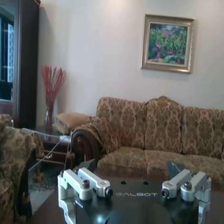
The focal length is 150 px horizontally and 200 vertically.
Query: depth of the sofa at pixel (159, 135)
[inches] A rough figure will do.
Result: ~83 inches
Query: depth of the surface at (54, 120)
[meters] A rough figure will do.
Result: ~2.70 meters
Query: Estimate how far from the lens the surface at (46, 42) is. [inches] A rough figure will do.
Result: ~107 inches
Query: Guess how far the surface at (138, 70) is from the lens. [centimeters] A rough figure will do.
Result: ~248 centimeters
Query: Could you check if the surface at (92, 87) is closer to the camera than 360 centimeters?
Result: yes
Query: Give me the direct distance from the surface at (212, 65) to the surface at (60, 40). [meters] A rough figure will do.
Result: ~2.54 meters
